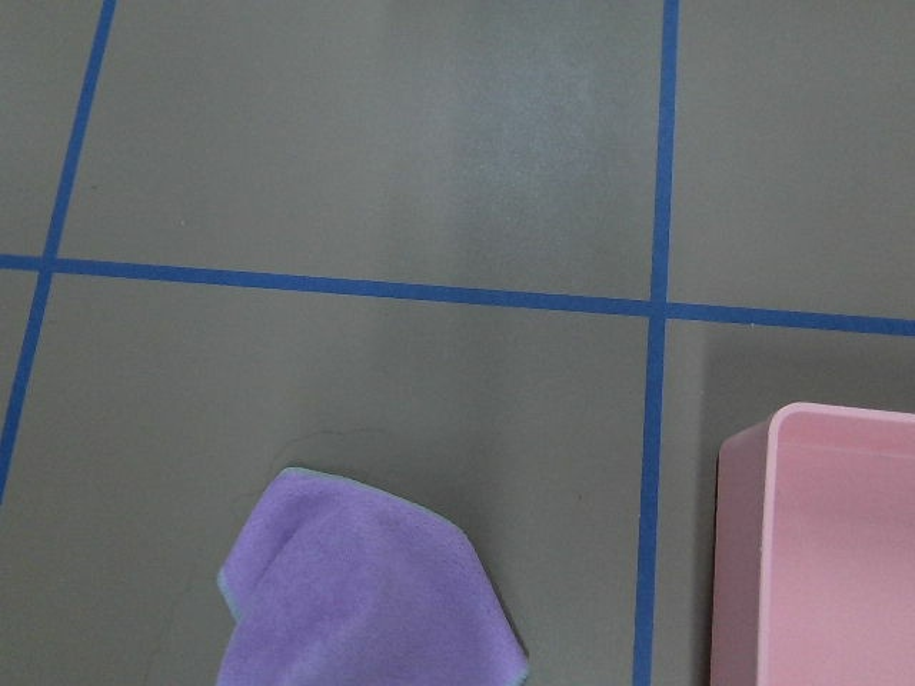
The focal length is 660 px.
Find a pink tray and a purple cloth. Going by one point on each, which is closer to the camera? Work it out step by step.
Pink tray: at (824, 552), depth: about 36.9 cm
Purple cloth: at (365, 600), depth: about 33.4 cm
Compare the depths: 33.4 < 36.9
Closer to the camera: purple cloth
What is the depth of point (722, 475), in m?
0.368
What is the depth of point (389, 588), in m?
0.348
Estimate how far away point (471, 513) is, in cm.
38.9
